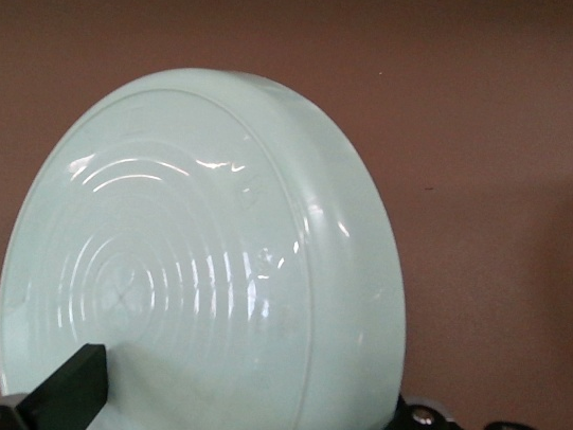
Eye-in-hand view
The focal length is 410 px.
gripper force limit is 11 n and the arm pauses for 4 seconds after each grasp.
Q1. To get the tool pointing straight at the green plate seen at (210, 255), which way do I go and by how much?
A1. left: 3 millimeters, up: 48 millimeters

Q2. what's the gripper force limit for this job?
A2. 11 n

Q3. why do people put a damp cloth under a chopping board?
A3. it stops the board from sliding around while they cut.

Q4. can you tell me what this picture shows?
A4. a shiny, pale round object with concentric rings on its face fills much of the view, with black gripper parts at the bottom edge and a plain brown surface behind it.

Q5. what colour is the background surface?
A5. reddish brown

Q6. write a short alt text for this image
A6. a glossy round item with ringed ridges seen up close by a robot gripper.

